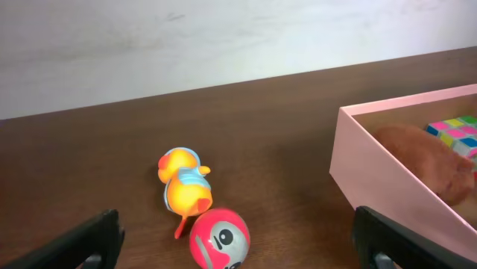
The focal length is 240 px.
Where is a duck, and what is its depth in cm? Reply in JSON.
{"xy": [183, 186], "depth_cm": 27.3}
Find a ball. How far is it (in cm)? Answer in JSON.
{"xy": [218, 238], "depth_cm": 21.3}
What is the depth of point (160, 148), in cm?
42.0
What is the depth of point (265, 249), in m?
0.251
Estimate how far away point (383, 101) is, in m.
0.272
